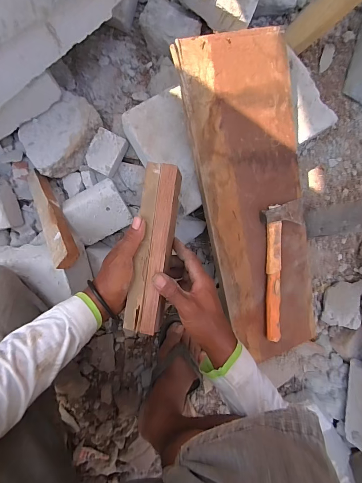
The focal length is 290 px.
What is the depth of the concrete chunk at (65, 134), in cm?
54.0
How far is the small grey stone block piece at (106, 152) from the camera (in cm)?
54.0
